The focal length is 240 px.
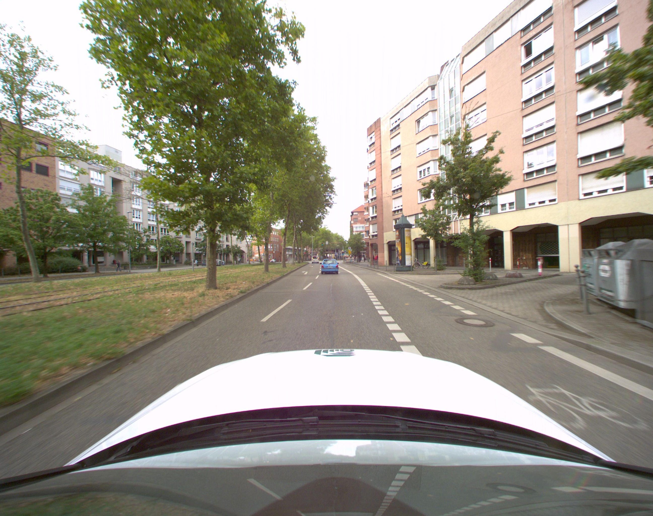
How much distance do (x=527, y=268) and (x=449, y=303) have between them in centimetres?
1771

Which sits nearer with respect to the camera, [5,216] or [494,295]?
[494,295]

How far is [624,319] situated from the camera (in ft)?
16.5

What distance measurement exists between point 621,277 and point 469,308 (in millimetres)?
3014

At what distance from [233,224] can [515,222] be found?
20.7 metres

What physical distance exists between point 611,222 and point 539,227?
13.1 feet

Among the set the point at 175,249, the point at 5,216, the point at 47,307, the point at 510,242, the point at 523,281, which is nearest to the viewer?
the point at 47,307

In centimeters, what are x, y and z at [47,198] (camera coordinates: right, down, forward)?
(-2931, -593, 2526)

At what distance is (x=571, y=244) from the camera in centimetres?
1615

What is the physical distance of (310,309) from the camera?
726 cm

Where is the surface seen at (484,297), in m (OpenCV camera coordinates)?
(5.42, 1.44, 8.64)

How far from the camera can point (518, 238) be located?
2118 centimetres

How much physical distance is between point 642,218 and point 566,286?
11.1 meters

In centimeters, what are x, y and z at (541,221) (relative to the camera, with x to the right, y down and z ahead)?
(1518, -248, 1762)

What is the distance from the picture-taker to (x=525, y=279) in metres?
12.5

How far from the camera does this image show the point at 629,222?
15.5m

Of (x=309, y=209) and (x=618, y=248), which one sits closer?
(x=618, y=248)

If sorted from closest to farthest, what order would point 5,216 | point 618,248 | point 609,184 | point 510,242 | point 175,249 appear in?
point 618,248 < point 609,184 < point 510,242 < point 5,216 < point 175,249

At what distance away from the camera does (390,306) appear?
7496 mm

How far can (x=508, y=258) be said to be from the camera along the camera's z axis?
1969cm

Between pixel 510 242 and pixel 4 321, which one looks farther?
pixel 510 242

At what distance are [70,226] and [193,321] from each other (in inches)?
1282

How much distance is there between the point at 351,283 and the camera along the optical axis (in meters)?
14.5
